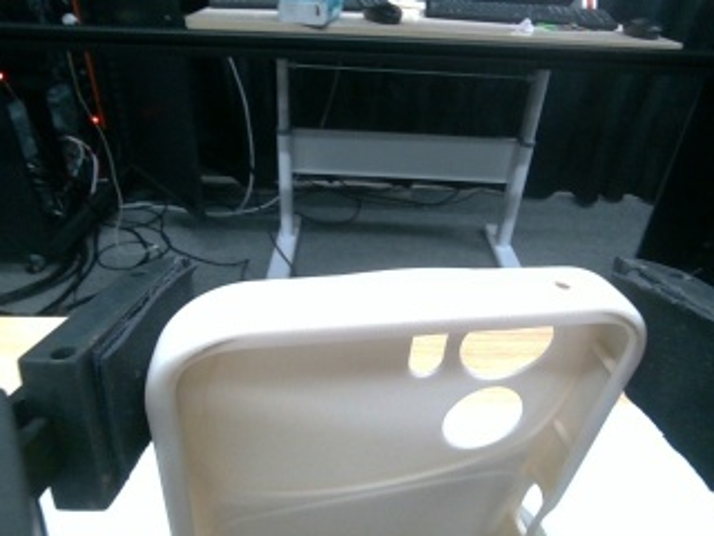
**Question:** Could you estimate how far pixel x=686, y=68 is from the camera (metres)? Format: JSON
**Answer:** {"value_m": 0.847}

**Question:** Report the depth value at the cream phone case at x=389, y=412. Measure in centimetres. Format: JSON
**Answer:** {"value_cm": 8.7}

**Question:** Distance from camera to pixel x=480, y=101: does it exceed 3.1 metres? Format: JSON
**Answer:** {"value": false}

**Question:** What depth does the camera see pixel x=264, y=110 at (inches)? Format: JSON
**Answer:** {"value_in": 64.9}

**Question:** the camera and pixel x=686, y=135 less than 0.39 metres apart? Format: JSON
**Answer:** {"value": false}

